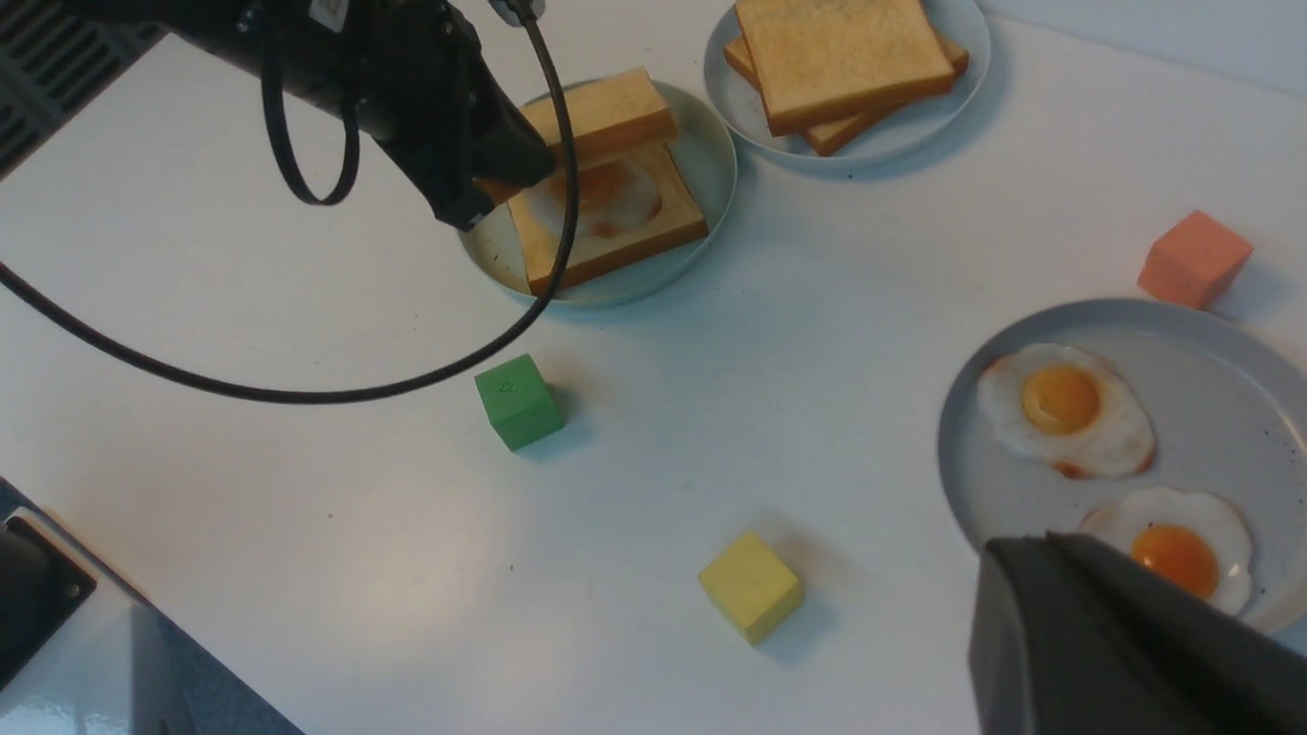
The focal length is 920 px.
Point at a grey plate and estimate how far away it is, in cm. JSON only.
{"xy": [1218, 389], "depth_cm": 47.2}
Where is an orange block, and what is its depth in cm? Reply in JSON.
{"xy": [1200, 253], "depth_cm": 47.7}
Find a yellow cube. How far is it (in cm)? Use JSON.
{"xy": [751, 583], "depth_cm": 43.4}
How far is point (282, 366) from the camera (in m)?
0.600
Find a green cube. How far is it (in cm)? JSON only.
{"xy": [524, 411], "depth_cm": 50.7}
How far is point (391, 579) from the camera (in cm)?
51.0
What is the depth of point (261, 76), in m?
0.369
